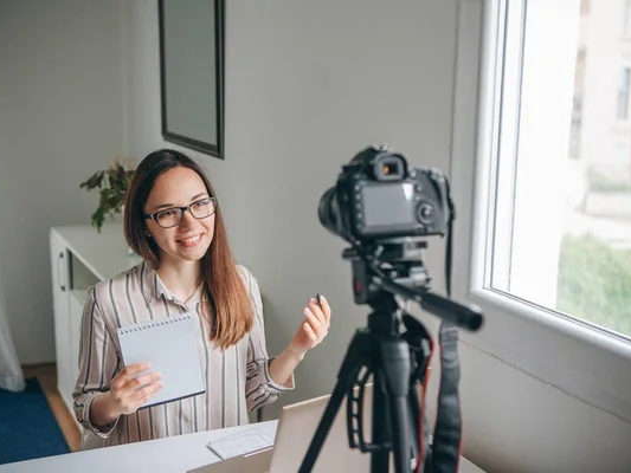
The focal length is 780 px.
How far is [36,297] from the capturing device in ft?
12.9

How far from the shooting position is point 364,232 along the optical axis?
0.93 m

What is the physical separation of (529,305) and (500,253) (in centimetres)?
15

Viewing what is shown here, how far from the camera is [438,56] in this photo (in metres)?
1.55

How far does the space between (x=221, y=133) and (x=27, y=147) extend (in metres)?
1.59

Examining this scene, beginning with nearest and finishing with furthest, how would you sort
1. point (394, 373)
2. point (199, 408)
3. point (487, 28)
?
1. point (394, 373)
2. point (487, 28)
3. point (199, 408)

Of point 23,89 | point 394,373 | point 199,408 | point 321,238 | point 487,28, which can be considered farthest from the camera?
point 23,89

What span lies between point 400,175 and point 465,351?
0.66 m

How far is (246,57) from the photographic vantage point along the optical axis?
7.93ft

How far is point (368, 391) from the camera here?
121cm

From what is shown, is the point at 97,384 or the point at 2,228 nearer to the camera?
the point at 97,384

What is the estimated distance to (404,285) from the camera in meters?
0.92

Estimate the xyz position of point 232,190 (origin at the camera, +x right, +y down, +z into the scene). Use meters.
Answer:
(-0.27, -0.15, 2.58)

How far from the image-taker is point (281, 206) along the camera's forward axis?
7.39ft

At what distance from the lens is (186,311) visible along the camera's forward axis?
65.1 inches

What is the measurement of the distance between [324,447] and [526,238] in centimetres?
59

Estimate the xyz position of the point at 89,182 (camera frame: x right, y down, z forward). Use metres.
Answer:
(-0.97, -0.23, 3.36)

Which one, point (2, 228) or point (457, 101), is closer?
point (457, 101)

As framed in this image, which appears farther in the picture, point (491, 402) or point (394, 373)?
point (491, 402)

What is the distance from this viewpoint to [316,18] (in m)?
2.00

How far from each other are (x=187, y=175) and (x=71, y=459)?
60cm

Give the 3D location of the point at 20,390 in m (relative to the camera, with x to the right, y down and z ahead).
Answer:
(-1.36, 0.72, 3.61)

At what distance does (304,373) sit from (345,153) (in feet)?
2.17
